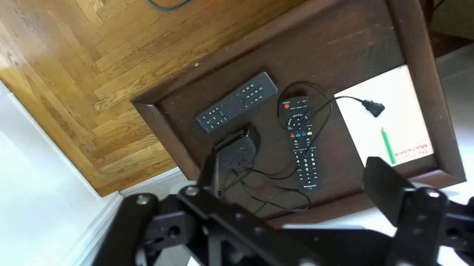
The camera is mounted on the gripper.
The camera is 49.3 centimetres above the table.
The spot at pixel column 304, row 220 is 2.1 centimetres above the table.
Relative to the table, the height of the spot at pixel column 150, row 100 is 1.6 centimetres.
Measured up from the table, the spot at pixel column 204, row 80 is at 0.0 centimetres.
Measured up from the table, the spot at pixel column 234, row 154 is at 4.0 centimetres.
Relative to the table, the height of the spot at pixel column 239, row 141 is 3.9 centimetres.
